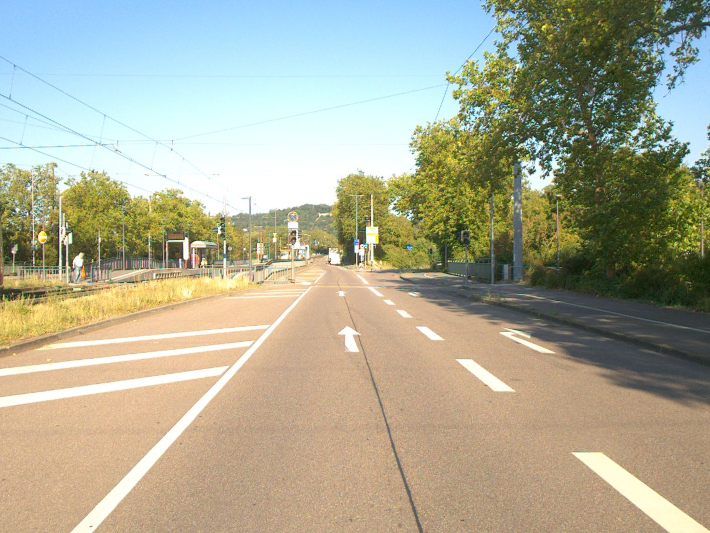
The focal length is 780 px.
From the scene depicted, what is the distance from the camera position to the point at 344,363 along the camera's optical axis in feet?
37.1

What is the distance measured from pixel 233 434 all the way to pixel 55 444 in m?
1.44

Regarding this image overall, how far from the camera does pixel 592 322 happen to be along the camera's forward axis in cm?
1735

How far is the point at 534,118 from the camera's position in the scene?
26.4 metres

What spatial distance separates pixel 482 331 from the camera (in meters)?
16.3

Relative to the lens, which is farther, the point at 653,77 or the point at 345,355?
the point at 653,77

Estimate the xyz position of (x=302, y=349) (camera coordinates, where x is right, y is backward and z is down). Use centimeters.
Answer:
(-89, -1311, 132)

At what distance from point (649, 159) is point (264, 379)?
23.7 m

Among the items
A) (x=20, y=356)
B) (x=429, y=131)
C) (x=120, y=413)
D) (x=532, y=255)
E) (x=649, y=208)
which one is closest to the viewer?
(x=120, y=413)

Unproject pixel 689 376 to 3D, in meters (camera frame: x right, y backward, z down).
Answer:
(4.44, -10.32, 1.39)

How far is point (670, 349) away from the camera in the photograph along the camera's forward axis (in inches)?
520

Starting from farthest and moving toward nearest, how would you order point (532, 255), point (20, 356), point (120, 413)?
1. point (532, 255)
2. point (20, 356)
3. point (120, 413)

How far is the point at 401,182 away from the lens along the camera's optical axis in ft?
242

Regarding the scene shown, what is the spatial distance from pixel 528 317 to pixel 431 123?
55.6 m

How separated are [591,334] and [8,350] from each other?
35.8 feet

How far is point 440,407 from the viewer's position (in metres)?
8.07

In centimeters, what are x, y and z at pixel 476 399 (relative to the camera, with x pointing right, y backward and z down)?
(134, -858, 139)

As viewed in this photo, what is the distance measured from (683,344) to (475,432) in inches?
300

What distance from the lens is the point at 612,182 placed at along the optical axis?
29.3 m

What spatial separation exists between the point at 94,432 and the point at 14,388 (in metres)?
2.68

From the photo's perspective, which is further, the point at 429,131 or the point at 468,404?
the point at 429,131

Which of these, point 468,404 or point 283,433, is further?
point 468,404

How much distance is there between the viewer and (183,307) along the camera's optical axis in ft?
74.0
